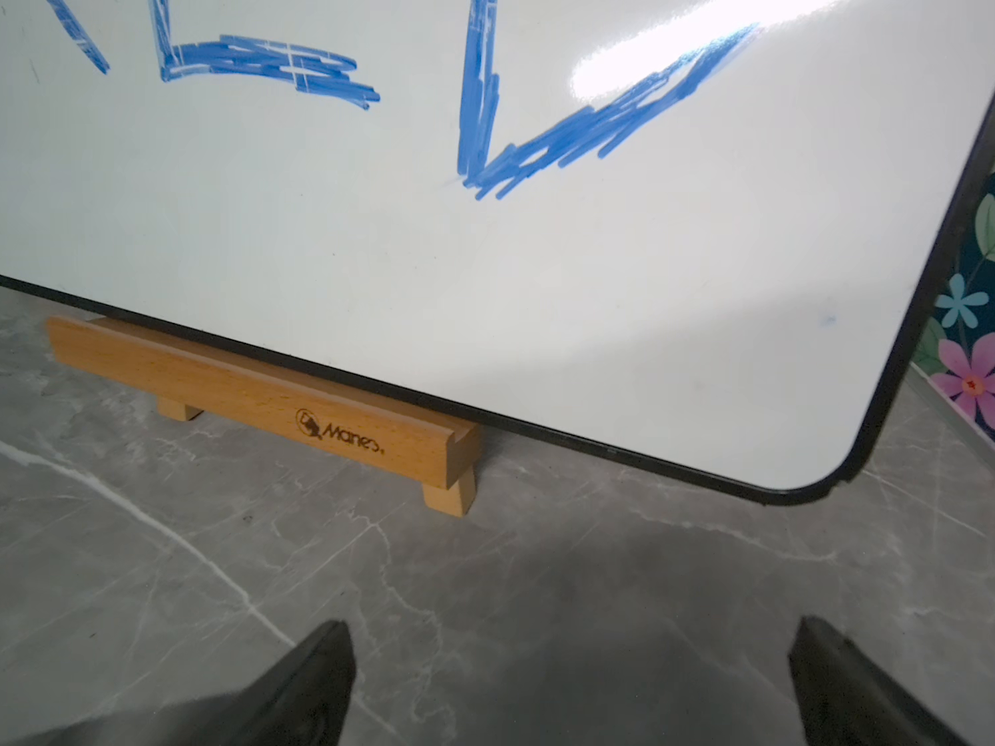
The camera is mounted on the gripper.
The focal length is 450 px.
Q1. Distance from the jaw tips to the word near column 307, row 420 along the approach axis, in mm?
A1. 81

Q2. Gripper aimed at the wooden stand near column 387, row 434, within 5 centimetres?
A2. no

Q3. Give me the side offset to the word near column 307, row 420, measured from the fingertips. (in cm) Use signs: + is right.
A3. -9.6

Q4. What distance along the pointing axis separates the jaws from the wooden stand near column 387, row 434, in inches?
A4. 2.8

